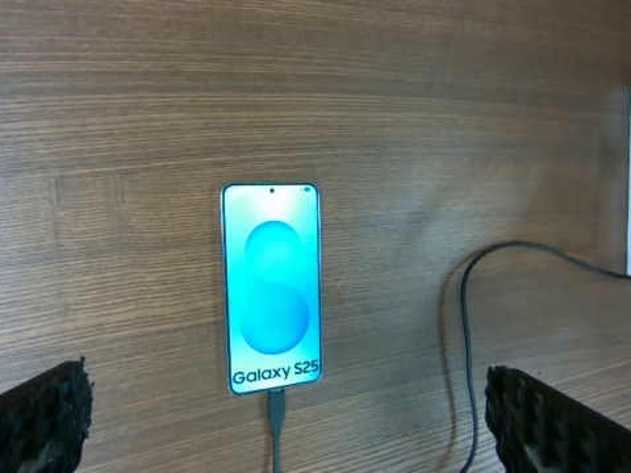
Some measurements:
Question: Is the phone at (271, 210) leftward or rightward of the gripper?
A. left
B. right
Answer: A

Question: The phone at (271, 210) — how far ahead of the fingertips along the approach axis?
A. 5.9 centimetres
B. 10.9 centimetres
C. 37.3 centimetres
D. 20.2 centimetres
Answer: D

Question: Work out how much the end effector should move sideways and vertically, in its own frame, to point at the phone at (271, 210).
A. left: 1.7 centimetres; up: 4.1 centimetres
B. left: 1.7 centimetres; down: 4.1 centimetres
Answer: B

